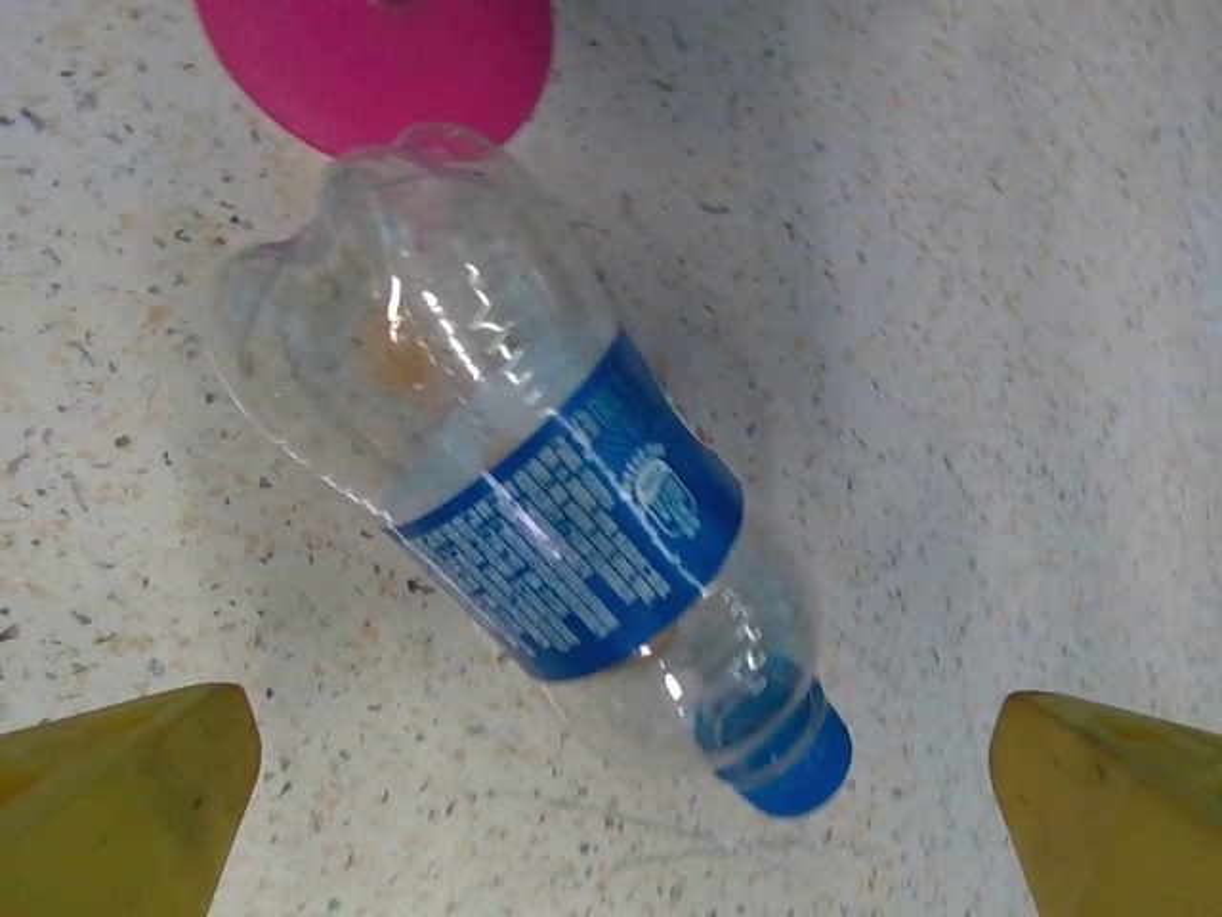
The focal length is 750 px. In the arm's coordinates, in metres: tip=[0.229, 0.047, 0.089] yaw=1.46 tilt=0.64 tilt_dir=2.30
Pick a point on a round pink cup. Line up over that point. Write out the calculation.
Round pink cup: at (382, 67)
Where the gripper would land: (523, 655)
Gap right in the image ≈ -0.017 m
Gap up in the image ≈ 0.116 m
Image right, in the arm's axes = (cos(yaw), sin(yaw)) = (cos(1.46), sin(1.46)) = (0.111, 0.994)
Image up, in the arm's axes = (-sin(yaw), cos(yaw)) = (-0.994, 0.111)
Move = gap right × image right + gap up × image up = -0.017 × (0.111, 0.994) + 0.116 × (-0.994, 0.111) = (-0.117, -0.004) m
New position = tip + move = (0.229, 0.047) + (-0.117, -0.004) = (0.112, 0.043) m
Distance to move = √((-0.117)² + (-0.004)²) = 0.117 m
Already lined up (within 0.02 m)? 0.117 ≥ 0.02, so no
